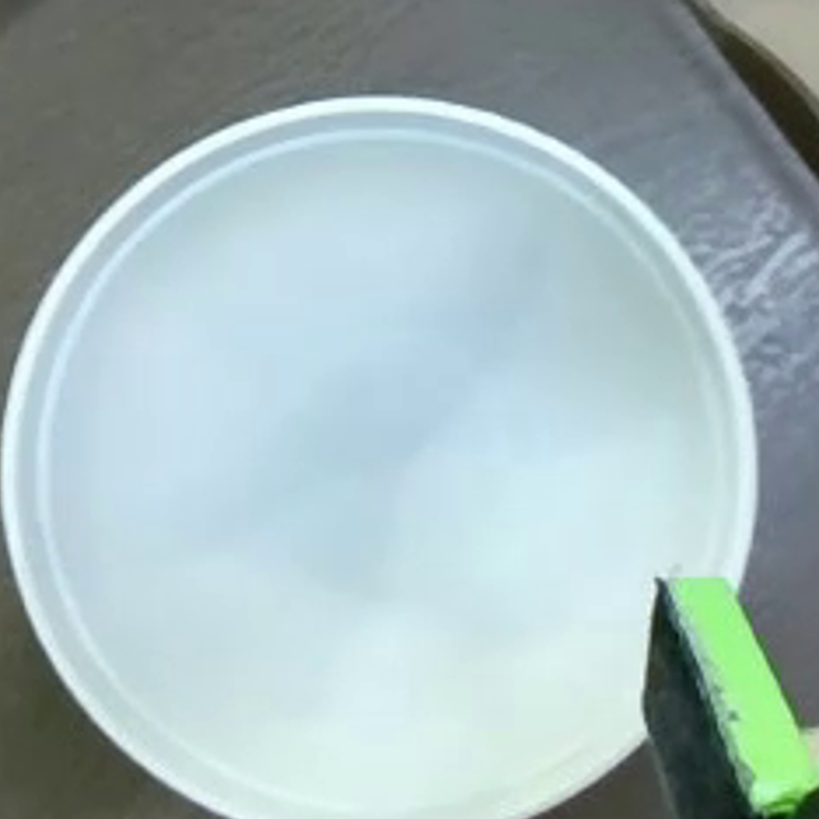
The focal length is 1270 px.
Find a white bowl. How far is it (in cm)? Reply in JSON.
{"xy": [383, 407], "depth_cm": 23.2}
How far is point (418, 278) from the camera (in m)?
0.23
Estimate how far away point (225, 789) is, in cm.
18.4
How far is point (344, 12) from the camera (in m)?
0.25
